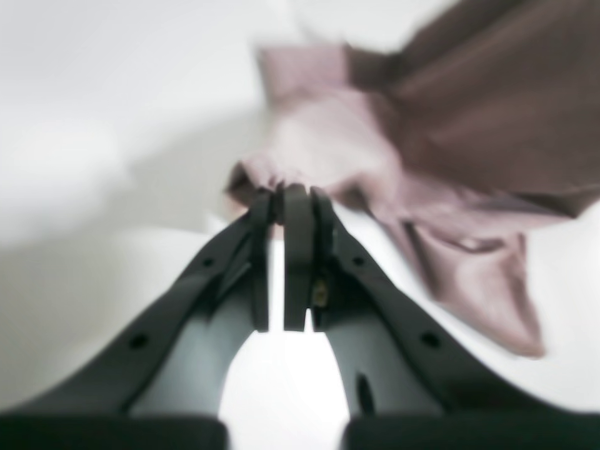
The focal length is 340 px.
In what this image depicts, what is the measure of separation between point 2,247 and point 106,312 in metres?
0.043

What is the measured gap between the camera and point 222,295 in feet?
0.266

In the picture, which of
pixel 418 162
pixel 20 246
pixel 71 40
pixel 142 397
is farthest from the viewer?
pixel 418 162

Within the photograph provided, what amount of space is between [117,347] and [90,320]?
0.075m

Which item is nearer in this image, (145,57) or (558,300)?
(145,57)

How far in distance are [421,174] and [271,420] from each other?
0.170 m

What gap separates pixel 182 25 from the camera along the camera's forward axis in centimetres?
20.2

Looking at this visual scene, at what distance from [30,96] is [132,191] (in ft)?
0.199

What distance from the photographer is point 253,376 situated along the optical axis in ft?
0.458

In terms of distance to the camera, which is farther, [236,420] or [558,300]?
[558,300]

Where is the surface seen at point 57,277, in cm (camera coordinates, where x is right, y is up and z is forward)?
(-8.9, -1.9, 12.0)

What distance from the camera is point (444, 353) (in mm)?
61

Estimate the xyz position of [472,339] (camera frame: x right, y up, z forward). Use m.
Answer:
(0.101, -0.067, 0.202)

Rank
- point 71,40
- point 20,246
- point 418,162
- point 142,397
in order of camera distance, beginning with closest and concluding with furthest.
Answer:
point 142,397 → point 20,246 → point 71,40 → point 418,162

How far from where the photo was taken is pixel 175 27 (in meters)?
0.199

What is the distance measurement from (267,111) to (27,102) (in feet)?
0.381

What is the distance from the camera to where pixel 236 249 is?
0.090 meters

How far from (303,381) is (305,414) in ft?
0.043

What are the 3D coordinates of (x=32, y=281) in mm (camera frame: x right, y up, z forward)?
(-95, -20, 116)

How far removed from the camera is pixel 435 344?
64 millimetres

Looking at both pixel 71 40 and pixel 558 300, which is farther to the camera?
pixel 558 300

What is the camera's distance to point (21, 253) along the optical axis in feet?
0.387

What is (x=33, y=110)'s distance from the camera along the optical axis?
14.2cm
